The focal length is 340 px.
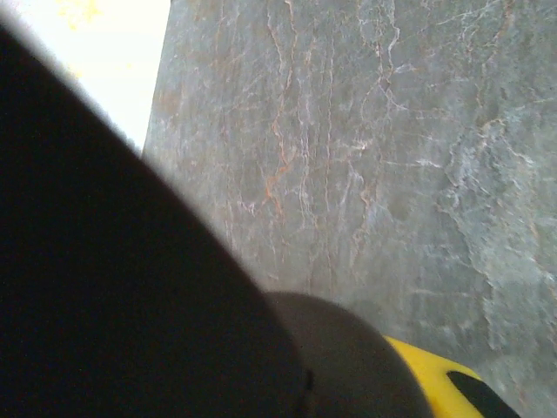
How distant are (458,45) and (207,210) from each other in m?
0.226

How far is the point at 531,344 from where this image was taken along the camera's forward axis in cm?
13.0

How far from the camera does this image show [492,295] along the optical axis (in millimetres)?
141

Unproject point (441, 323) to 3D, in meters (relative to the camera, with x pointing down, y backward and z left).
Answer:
(0.053, -0.154, -0.073)

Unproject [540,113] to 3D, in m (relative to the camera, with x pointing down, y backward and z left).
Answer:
(-0.037, -0.135, -0.104)

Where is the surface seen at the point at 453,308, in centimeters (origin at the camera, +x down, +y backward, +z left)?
(4.6, -15.1, -7.7)

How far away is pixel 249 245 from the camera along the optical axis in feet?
0.854

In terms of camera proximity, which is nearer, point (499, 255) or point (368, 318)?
point (499, 255)

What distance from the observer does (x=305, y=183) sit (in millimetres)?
224

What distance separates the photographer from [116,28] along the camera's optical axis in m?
0.393

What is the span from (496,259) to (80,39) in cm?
44.1

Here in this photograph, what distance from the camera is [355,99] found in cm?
20.2

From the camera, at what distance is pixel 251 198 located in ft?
0.867

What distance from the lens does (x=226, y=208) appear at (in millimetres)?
287

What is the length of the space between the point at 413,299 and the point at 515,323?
0.042 m

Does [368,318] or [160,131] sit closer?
[368,318]

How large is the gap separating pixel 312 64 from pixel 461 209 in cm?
14.0

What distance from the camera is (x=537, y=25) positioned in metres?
0.139

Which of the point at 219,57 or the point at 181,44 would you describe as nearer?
the point at 219,57

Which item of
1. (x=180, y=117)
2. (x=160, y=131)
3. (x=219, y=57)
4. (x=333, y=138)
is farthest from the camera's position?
(x=160, y=131)

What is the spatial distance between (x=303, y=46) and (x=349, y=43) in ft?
0.136

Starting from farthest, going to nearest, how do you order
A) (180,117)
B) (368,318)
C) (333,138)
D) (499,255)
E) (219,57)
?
(180,117) → (219,57) → (333,138) → (368,318) → (499,255)

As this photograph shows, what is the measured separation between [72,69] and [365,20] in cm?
33.3
